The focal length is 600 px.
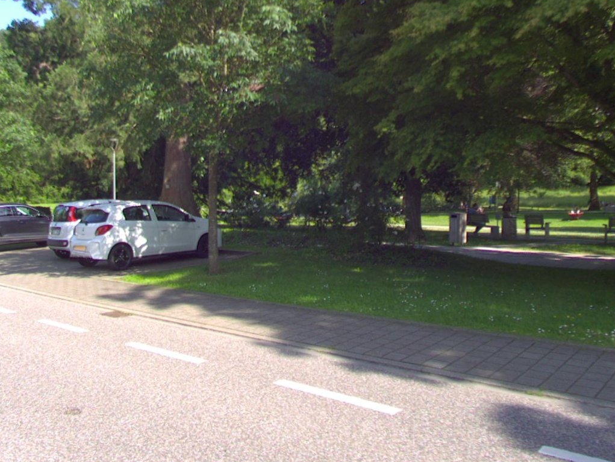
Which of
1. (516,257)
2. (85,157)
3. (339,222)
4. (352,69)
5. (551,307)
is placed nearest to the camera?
(551,307)

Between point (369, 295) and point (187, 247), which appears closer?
point (369, 295)

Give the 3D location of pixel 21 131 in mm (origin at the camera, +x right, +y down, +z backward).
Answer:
(-10089, -3402, -20232)

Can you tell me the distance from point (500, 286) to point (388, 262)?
3.48m

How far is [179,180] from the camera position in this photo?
33.5 metres

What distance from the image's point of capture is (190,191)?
111 feet

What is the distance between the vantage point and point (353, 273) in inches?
460

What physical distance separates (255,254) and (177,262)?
6.24 feet

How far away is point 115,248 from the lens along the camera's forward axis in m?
12.8

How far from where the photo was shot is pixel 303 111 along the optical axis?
1133 cm

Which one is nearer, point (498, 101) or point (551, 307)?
point (551, 307)

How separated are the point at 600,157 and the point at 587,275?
375 cm

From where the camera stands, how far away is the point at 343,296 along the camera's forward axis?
8.92m

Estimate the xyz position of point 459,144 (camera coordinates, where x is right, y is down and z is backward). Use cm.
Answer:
(213, -120, -870)

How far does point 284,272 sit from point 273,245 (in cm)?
415

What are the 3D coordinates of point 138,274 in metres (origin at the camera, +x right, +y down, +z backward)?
(-3.56, 0.89, -12.41)

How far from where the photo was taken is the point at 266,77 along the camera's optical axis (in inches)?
455

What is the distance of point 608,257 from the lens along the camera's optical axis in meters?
15.9

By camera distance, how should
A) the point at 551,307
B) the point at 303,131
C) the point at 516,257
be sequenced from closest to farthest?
the point at 551,307 < the point at 303,131 < the point at 516,257

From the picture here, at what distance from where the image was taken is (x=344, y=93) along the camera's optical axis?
11.5 metres

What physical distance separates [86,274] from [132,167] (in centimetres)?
2588

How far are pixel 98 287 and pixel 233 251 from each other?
509cm

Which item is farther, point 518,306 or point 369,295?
point 369,295
